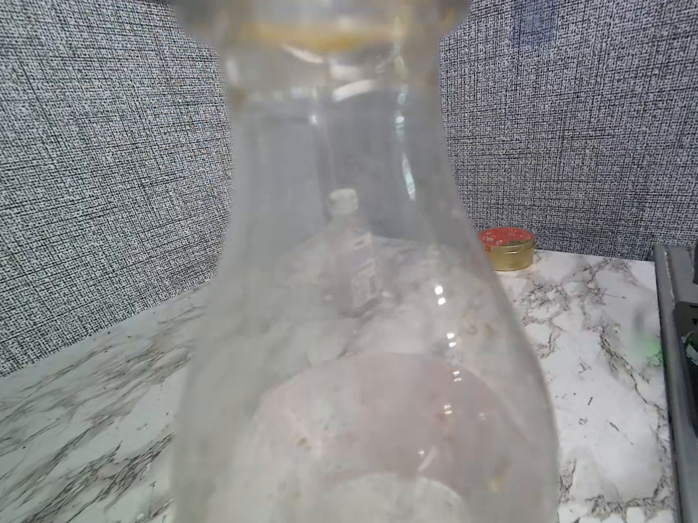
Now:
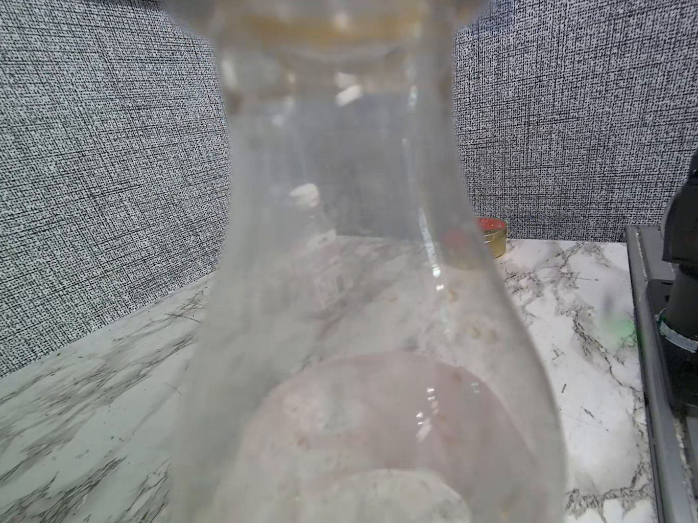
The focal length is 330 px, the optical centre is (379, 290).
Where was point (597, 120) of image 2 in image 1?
[633, 138]
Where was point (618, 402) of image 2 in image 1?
[642, 418]
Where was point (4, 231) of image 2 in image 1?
[65, 215]
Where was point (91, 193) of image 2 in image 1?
[142, 183]
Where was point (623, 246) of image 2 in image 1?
[651, 265]
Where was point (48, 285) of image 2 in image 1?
[100, 267]
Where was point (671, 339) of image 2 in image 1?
[697, 362]
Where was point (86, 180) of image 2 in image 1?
[138, 170]
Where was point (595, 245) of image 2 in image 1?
[623, 262]
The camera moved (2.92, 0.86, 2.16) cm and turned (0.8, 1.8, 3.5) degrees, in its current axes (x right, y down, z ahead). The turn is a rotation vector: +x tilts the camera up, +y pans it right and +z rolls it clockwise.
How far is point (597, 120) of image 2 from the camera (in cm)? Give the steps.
Same point in image 1: (633, 138)
Lens distortion: small, but non-square pixels can throw off triangulation
Estimated depth ≈ 50.4 cm
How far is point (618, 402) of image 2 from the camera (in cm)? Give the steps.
Same point in image 1: (642, 418)
Lens distortion: small, but non-square pixels can throw off triangulation
Estimated depth ≈ 26.1 cm
